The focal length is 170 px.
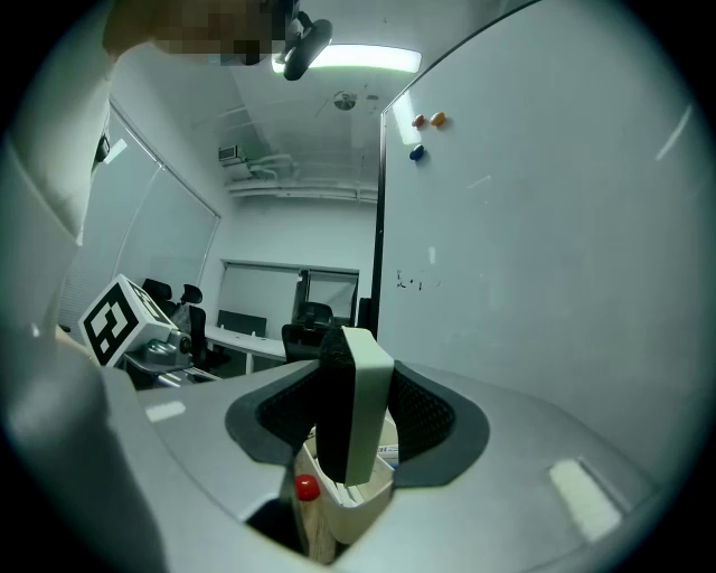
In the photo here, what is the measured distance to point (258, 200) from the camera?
248.5cm

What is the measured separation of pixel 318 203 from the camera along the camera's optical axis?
8.150 ft

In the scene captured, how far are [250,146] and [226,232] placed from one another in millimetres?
1442

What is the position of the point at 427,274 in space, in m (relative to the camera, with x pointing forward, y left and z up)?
(0.192, -0.082, 0.009)

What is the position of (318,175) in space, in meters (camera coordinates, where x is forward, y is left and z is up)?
(2.357, 0.630, 1.690)

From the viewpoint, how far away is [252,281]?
230.9 centimetres

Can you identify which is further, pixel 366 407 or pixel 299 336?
pixel 299 336

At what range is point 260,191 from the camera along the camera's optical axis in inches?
87.23

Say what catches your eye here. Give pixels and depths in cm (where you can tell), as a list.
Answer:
- box (361, 509)
- eraser (366, 402): 8.4 cm

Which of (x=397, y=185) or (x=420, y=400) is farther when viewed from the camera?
(x=397, y=185)

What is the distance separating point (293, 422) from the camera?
6.7cm

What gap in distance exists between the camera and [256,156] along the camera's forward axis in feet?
6.884

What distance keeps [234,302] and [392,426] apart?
283.0 centimetres

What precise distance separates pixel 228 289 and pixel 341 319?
184.9cm

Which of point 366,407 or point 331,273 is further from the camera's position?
point 331,273

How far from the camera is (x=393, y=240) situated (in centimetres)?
26.1

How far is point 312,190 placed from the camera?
2187 millimetres

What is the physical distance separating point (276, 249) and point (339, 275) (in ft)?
3.349
